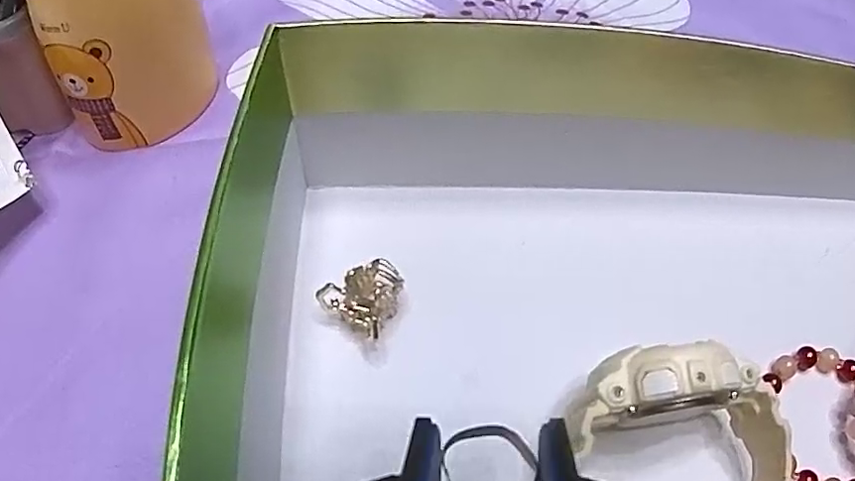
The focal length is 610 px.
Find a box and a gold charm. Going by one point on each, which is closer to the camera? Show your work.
Box: pixel (571, 195), depth: about 21.9 cm
Gold charm: pixel (367, 299), depth: about 17.5 cm
Comparison: 17.5 < 21.9
Closer to the camera: gold charm
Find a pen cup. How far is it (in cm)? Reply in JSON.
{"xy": [9, 61], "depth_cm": 17.9}
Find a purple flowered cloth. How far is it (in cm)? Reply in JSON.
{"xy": [3, 415], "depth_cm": 15.5}
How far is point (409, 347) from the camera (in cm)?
18.4
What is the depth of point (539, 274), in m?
0.202
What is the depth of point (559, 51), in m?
0.166
